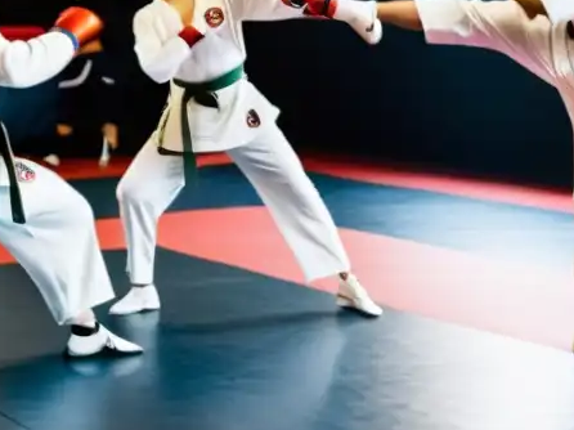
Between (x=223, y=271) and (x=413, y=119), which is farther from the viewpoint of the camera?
(x=413, y=119)

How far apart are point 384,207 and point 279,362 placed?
11.4 ft

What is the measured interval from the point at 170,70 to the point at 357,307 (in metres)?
1.07

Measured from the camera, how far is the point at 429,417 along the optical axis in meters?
3.20

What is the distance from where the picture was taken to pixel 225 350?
3.87 m

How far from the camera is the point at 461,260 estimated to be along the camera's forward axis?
5440 millimetres

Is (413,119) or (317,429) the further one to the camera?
(413,119)

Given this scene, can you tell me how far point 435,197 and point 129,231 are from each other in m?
3.51

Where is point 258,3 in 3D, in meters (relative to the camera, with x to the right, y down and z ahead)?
(-0.09, -0.64, 4.03)

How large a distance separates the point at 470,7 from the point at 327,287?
136cm

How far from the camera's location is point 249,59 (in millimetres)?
10680

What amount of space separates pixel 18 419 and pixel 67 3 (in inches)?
301

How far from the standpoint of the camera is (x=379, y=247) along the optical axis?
228 inches

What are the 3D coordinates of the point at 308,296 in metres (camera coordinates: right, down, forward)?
(0.07, 0.28, 4.66)

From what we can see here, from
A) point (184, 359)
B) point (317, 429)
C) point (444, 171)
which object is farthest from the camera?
point (444, 171)

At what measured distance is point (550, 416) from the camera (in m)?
3.19

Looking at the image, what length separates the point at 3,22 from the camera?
1047cm

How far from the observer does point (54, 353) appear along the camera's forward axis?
3.85 meters

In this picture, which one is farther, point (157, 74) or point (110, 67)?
point (110, 67)

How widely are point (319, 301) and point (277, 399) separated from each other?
4.03 ft

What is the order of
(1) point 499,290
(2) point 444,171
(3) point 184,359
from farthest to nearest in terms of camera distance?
(2) point 444,171, (1) point 499,290, (3) point 184,359

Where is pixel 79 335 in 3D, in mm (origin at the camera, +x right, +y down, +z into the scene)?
(-576, 332, 3752)

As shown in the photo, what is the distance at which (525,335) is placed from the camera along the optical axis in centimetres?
409
